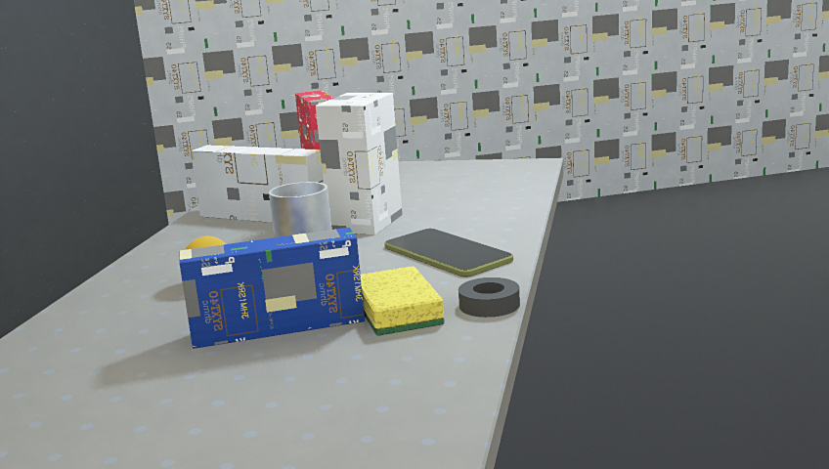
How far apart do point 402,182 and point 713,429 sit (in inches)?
52.62

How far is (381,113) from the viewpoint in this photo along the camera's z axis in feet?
4.00

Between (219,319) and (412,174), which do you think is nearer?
(219,319)

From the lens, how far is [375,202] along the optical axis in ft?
3.99

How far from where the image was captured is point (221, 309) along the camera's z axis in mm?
910

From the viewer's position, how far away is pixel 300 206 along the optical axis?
111.1 centimetres

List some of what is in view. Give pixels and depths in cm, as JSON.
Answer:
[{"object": "sponge", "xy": [400, 301], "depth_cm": 92.1}, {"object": "box", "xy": [248, 178], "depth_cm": 130.2}]

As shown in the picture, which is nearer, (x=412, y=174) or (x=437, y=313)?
(x=437, y=313)

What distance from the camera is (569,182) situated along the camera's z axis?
14.531 feet

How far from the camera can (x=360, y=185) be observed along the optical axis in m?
1.21

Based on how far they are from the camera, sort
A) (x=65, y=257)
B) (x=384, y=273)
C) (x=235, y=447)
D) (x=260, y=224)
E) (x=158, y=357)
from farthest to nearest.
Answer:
(x=65, y=257) > (x=260, y=224) > (x=384, y=273) > (x=158, y=357) > (x=235, y=447)

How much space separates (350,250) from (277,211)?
22.6cm

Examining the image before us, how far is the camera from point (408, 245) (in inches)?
45.03

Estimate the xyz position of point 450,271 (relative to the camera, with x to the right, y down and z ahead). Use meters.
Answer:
(0.040, 0.041, 1.064)

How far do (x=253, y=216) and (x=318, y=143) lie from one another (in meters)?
0.14

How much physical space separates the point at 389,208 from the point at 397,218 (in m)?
0.03

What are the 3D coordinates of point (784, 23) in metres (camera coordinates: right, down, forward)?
(1.723, -0.981, 4.425)

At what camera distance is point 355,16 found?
13.163ft
